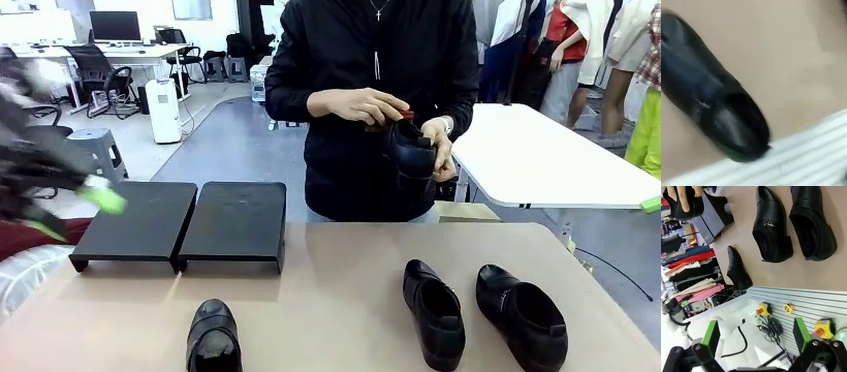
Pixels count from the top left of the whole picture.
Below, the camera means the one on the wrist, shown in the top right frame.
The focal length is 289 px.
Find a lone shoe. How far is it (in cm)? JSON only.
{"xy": [707, 100], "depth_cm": 37.5}
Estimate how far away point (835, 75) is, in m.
0.579
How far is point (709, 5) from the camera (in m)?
0.455
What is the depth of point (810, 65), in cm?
54.9
